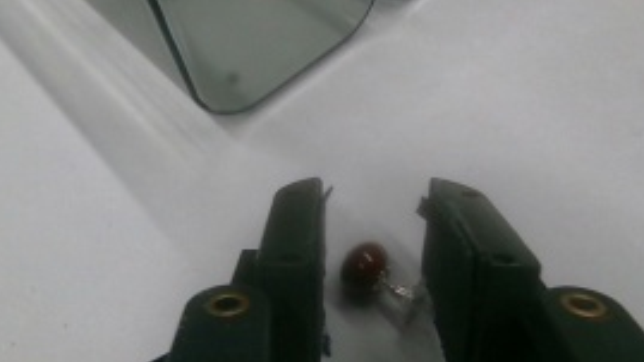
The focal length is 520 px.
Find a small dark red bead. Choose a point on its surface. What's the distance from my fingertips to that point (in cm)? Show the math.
Where the fingertips would meet: pixel (374, 248), depth ≈ 11.2 cm
Small dark red bead: pixel (365, 264), depth ≈ 11.1 cm
Forward = object depth - fingertip depth = 11.1 - 11.2 = -0.1 cm
Right of the fingertips ≈ -0.2 cm
Down from the fingertips ≈ 0.3 cm
Straight-line distance = sqrt(forward^2 + right^2 + down^2) = sqrt((-0.1)^2 + (-0.2)^2 + 0.3^2) = 0.4 cm
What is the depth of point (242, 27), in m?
0.153
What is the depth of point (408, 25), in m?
0.149
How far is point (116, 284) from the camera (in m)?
0.117
